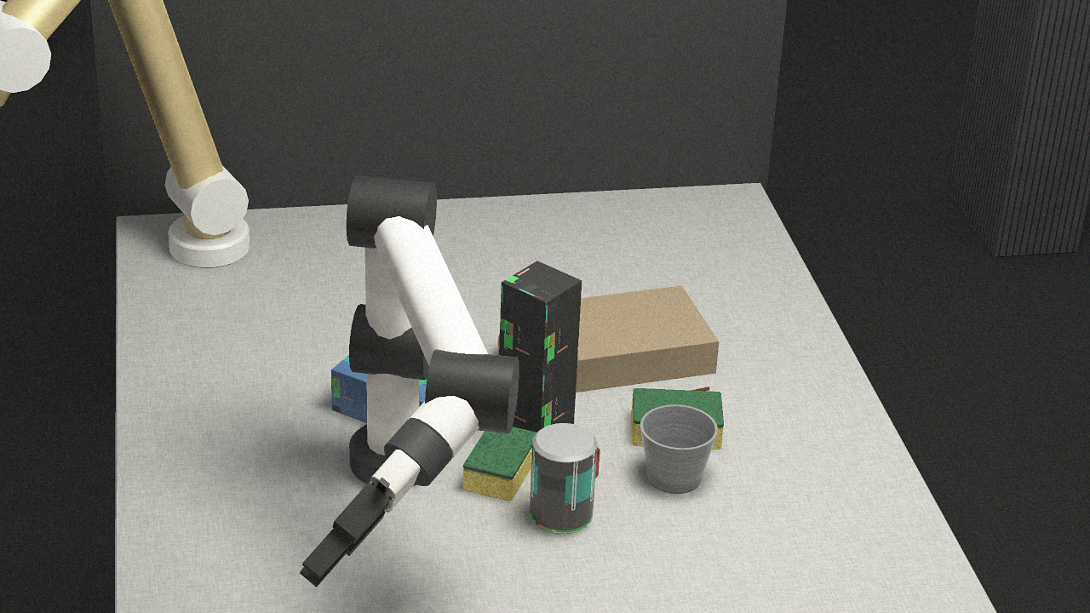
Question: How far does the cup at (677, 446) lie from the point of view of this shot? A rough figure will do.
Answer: ~2.5 meters

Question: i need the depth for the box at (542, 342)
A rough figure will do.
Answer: ~2.4 meters

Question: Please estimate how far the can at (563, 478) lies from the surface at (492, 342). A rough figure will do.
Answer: ~0.4 meters

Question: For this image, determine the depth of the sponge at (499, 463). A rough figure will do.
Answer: ~2.4 meters

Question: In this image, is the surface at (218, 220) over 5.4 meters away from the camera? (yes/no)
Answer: no

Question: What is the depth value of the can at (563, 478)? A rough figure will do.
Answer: ~2.3 meters

